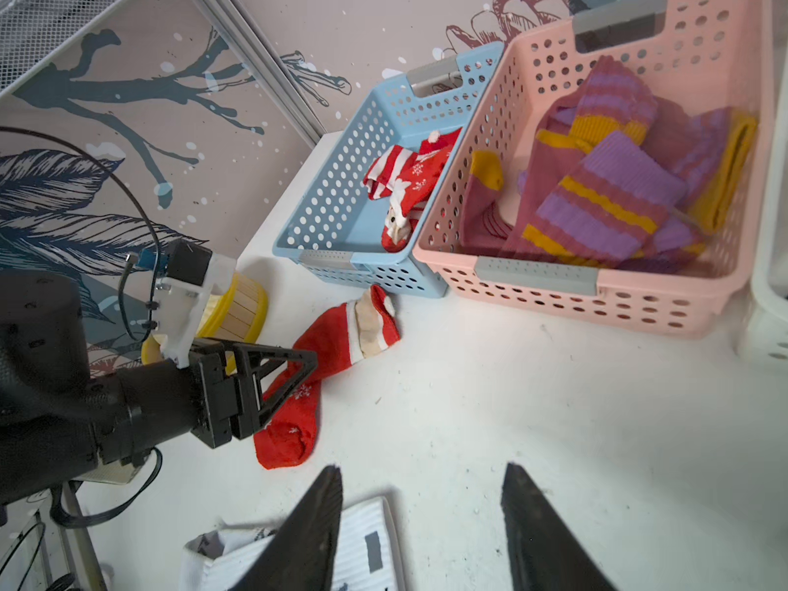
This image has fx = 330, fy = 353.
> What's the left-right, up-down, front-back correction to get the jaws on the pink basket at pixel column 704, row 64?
Right: 27.1 cm, up: 12.8 cm, forward: 31.4 cm
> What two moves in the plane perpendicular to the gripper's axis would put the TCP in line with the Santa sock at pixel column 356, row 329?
Left: 7.1 cm, down: 11.0 cm
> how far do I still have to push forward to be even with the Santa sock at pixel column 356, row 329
About 24.9 cm
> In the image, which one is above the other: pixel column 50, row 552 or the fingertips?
The fingertips
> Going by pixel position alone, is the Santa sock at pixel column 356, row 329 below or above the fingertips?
Above
